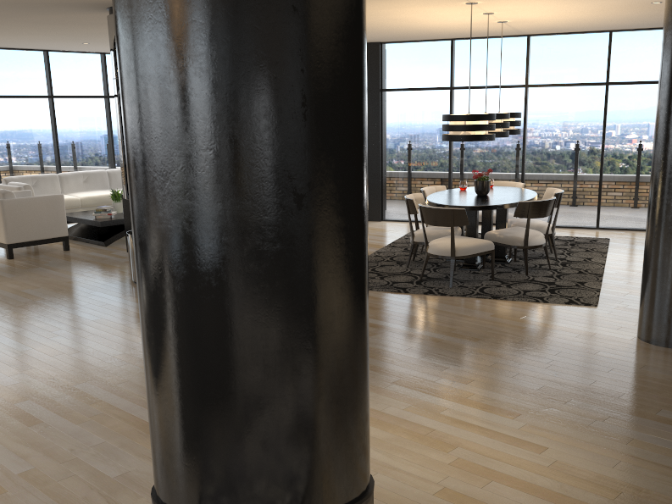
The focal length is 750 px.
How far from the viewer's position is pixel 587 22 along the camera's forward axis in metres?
9.41

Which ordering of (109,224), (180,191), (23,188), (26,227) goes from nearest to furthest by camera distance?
(180,191) < (26,227) < (109,224) < (23,188)

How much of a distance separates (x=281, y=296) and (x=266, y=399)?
39 cm

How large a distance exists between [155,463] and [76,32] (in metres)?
7.97

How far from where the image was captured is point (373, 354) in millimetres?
5434

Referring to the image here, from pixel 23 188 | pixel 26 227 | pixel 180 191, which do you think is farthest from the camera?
pixel 23 188

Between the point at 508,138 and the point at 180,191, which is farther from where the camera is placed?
the point at 508,138

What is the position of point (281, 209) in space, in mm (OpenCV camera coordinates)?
(-186, -144, 2581)

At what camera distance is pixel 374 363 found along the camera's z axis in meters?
5.23

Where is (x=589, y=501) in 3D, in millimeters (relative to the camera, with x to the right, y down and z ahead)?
(1147, 1127, 3310)

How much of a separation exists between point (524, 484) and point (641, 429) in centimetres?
100

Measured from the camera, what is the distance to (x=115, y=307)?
695 centimetres

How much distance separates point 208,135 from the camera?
8.28 feet

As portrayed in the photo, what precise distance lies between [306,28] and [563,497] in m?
2.33

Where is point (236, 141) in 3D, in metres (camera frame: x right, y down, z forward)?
(-0.33, -0.36, 2.52)

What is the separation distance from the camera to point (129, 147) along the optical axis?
2690 mm

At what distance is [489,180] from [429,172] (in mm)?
3219

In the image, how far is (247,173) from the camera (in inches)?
100

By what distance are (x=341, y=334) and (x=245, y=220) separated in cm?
56

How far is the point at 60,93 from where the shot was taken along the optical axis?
482 inches

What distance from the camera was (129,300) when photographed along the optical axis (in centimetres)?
720

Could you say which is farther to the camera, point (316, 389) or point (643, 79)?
point (643, 79)

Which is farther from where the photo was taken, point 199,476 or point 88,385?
point 88,385
